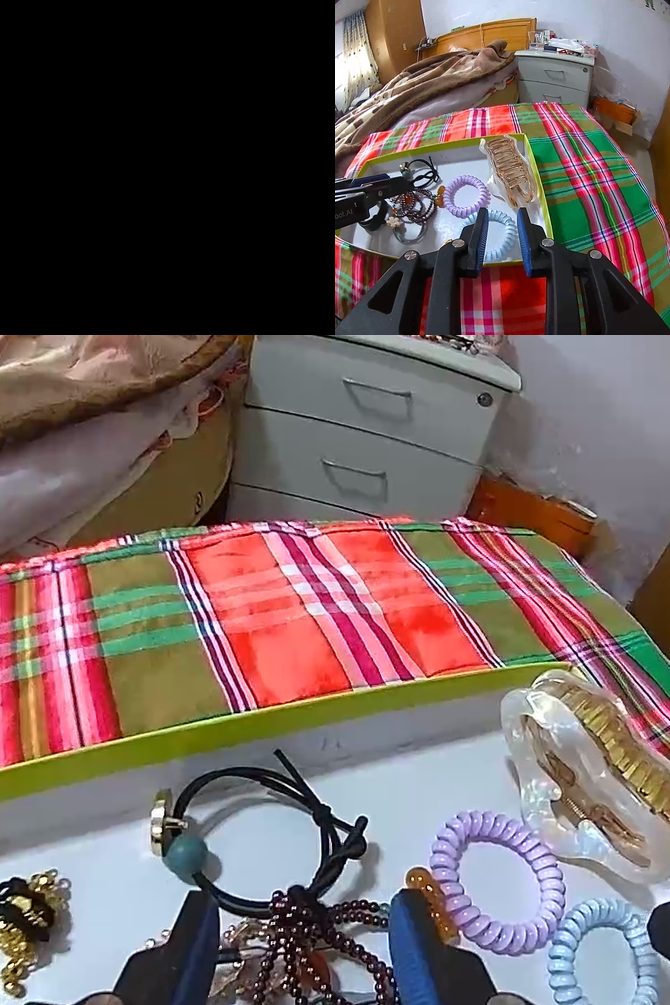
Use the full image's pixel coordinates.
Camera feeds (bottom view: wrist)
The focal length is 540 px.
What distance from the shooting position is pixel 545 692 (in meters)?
0.182

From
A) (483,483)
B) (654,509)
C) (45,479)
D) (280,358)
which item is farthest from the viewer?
(654,509)

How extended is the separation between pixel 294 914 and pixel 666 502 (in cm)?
141.6

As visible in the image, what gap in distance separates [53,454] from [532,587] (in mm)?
423

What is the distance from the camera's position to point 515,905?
16.7 cm

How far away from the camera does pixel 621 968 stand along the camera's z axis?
0.157 m

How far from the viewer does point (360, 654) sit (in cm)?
23.7

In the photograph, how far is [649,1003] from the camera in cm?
14.6

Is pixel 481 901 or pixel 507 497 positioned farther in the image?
pixel 507 497

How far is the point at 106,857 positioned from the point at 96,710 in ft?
0.200

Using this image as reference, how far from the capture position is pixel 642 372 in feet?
3.189

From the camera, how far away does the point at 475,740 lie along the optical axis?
0.219 m

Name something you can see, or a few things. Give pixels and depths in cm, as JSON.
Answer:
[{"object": "shallow white tray", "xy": [5, 778], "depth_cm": 12.7}, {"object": "plaid cloth", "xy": [310, 603], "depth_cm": 25.3}]

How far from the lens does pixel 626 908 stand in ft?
0.576

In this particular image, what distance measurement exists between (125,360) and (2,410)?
9.39 inches

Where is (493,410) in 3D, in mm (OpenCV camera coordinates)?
(239, -400, 725)

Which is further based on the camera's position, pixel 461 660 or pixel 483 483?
pixel 483 483

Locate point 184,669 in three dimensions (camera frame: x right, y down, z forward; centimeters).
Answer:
(-6.0, -0.1, 21.0)
